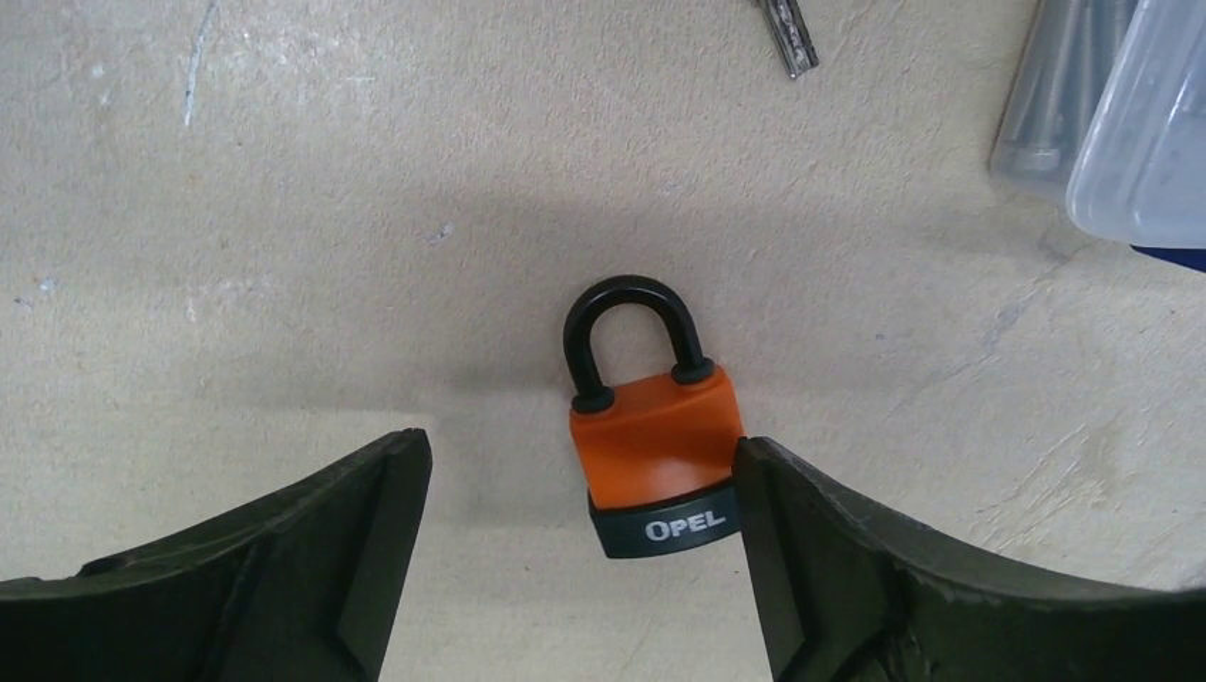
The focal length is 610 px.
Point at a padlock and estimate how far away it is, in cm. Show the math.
Location: (654, 426)
Edge pixels: (622, 276), (683, 548)
Size in the image = √((683 − 622)² + (548 − 276)²) = 279 px
Actual size ≈ 7.1 cm
Depth = focal length × actual size / size in the image = 610 × 7.1 / 279 = 15.5 cm
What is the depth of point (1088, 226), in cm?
11.7
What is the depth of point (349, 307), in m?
0.148
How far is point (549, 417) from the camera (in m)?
0.167
